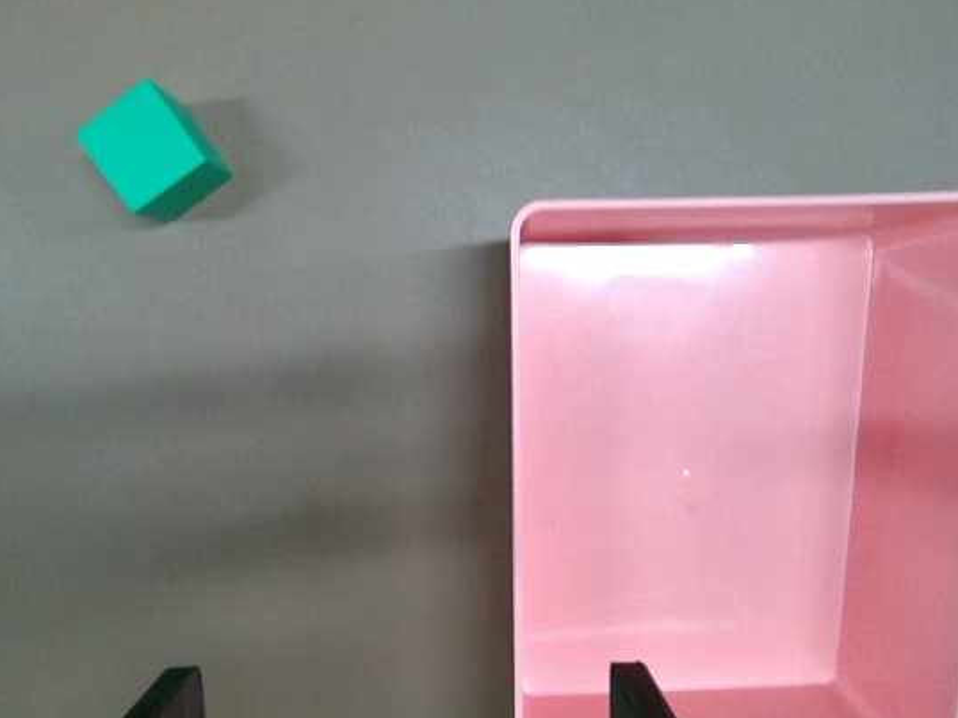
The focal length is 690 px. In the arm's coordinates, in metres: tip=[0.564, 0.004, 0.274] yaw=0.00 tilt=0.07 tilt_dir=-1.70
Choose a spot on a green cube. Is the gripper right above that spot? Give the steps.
Green cube: pixel (146, 143)
Spot straight below the gripper: (434, 439)
Error right in the image ≈ -0.143 m
Error up in the image ≈ 0.168 m
Image right, in the arm's axes = (cos(yaw), sin(yaw)) = (cos(0.00), sin(0.00)) = (1.000, 0.000)
Image up, in the arm's axes = (-sin(yaw), cos(yaw)) = (0.000, 1.000)
Move = error right · image right + error up · image up = -0.143 · (1.000, 0.000) + 0.168 · (0.000, 1.000) = (-0.143, 0.168) m
New position = tip + move = (0.564, 0.004) + (-0.143, 0.168) = (0.421, 0.172) m
Length of the move = √((-0.143)² + 0.168²) = 0.221 m
Lined up (within 0.02 m)? 0.221 ≥ 0.02, so no
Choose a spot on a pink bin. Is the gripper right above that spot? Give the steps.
Pink bin: pixel (759, 383)
Spot straight below the gripper: (434, 439)
Error right in the image ≈ 0.204 m
Error up in the image ≈ 0.033 m
Image right, in the arm's axes = (cos(yaw), sin(yaw)) = (cos(0.00), sin(0.00)) = (1.000, 0.000)
Image up, in the arm's axes = (-sin(yaw), cos(yaw)) = (0.000, 1.000)
Move = error right · image right + error up · image up = 0.204 · (1.000, 0.000) + 0.033 · (0.000, 1.000) = (0.204, 0.033) m
New position = tip + move = (0.564, 0.004) + (0.204, 0.033) = (0.768, 0.037) m
Length of the move = √(0.204² + 0.033²) = 0.207 m
Lined up (within 0.02 m)? 0.207 ≥ 0.02, so no
